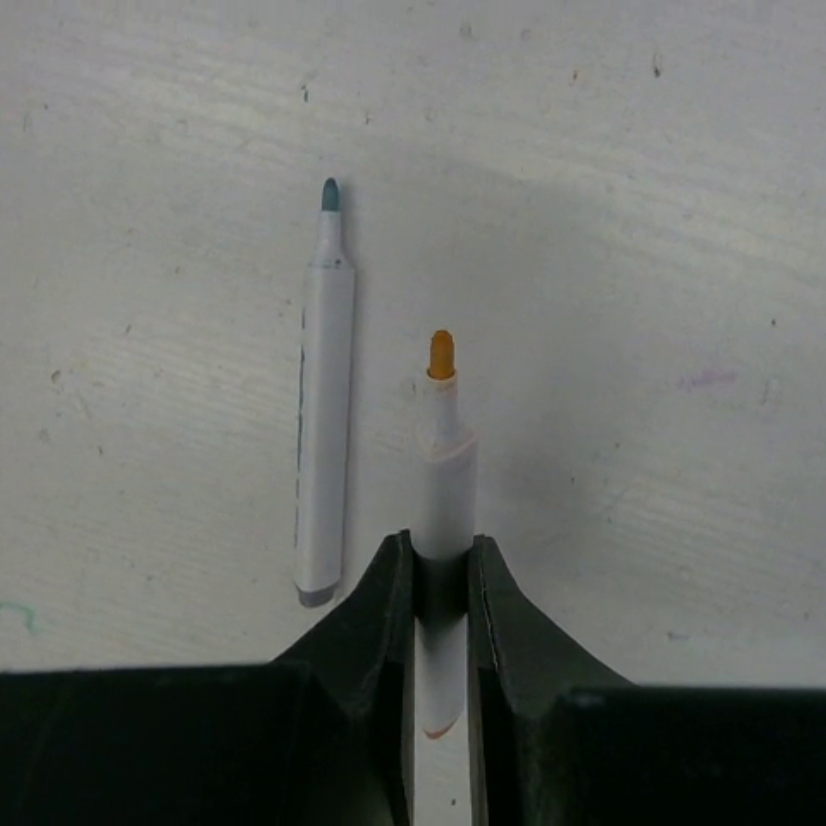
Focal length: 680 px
How wide should I open the fingers to get around the pen @ (327,288) (cm)? Answer in JSON. Answer: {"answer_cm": 1.2}
What length does the pen @ (327,288) have (cm)? Answer in JSON. Answer: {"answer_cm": 11.4}
What's the camera depth reading for the pen @ (327,288) (cm)? Answer in JSON. Answer: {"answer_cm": 16.2}
